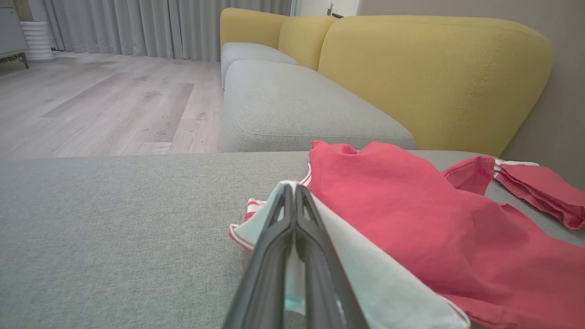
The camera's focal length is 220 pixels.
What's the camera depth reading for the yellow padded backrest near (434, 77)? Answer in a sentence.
The distance between the camera and the yellow padded backrest near (434, 77) comes out to 67.7 cm.
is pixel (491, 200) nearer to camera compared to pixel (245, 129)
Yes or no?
yes
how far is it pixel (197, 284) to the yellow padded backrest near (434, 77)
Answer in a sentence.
Between pixel (197, 284) and the yellow padded backrest near (434, 77), the distance is 81.8 cm.
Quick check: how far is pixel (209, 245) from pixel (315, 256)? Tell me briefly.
Straight-line distance, pixel (209, 245) to pixel (315, 256): 15.2 cm.
